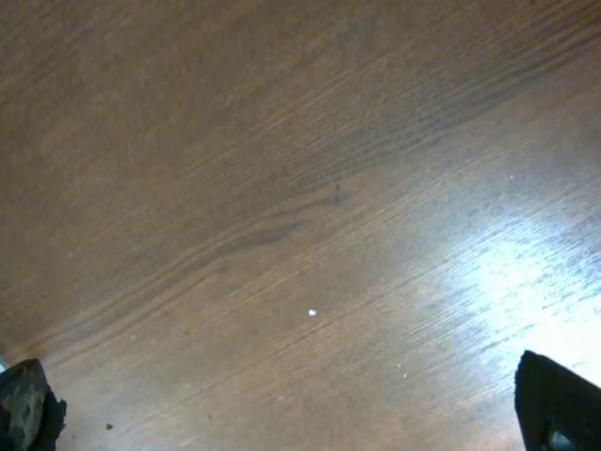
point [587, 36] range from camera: 11.4 in.
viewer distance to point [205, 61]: 11.0 in.
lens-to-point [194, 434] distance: 13.5 in.
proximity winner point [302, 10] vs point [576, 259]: Point [302, 10].
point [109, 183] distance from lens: 11.5 in.
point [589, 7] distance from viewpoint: 11.3 in.
